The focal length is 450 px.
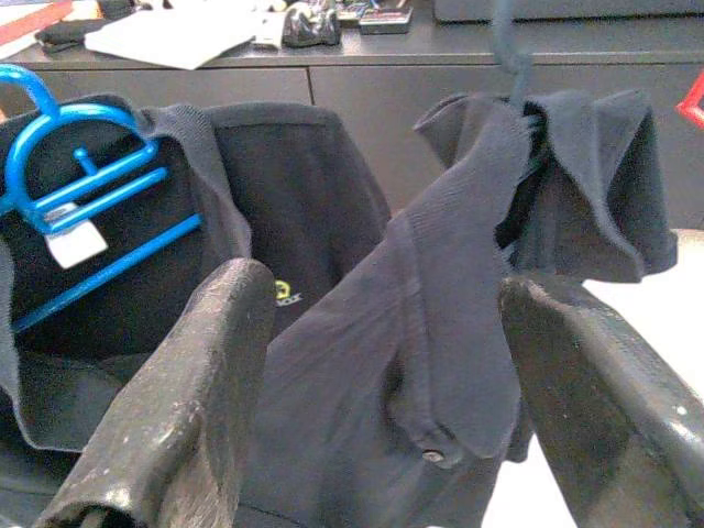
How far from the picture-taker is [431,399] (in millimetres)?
203

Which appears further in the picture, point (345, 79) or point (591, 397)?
point (345, 79)

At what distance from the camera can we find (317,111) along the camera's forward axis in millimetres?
333

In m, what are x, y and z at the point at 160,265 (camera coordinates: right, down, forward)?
(-0.138, 0.002, 0.312)

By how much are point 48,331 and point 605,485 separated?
1.097ft

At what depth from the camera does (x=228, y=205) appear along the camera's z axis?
10.93 inches

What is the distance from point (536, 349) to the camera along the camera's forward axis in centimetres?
8.5

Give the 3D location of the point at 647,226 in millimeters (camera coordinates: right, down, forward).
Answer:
(168, -21, 256)

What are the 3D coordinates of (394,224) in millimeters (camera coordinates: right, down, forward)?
(15, -15, 175)

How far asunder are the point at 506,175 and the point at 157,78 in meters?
0.914

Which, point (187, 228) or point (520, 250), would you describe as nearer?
point (520, 250)

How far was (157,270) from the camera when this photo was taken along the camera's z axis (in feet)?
1.025

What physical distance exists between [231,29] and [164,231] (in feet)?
2.351

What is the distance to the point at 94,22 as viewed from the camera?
0.986 m

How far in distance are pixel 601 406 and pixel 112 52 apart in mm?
1082

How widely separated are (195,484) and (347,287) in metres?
0.132

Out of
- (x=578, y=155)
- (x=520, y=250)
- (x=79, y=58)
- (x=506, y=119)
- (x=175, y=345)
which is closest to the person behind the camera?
(x=175, y=345)

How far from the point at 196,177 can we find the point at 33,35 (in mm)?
1076

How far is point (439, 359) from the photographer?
195 millimetres

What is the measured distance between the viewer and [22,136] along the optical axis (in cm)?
23.7

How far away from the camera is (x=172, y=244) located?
1.023ft

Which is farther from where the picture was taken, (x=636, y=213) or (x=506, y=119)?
(x=636, y=213)

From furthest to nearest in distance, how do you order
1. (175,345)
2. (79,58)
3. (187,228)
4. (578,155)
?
(79,58) > (187,228) > (578,155) > (175,345)
